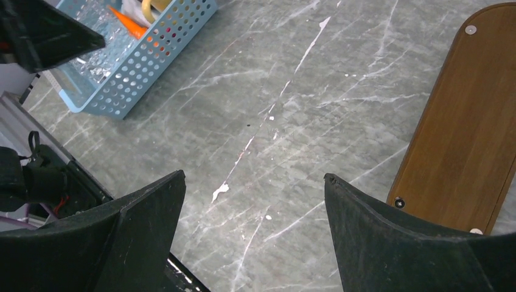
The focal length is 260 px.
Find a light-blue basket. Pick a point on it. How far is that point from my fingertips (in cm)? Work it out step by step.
Where the fingertips would meet: pixel (252, 178), depth ≈ 14.9 cm
Light-blue basket: pixel (108, 98), depth ≈ 42.2 cm
Forward = object depth − fingertip depth = 42.2 − 14.9 = 27.3 cm
Right of the fingertips ≈ -24.3 cm
Down from the fingertips ≈ -9.3 cm
Distance = √(forward² + right² + down²) = √(27.3² + (-24.3)² + (-9.3)²) = 37.7 cm
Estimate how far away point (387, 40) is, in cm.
36.3
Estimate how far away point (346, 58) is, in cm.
37.6
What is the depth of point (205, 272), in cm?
38.0
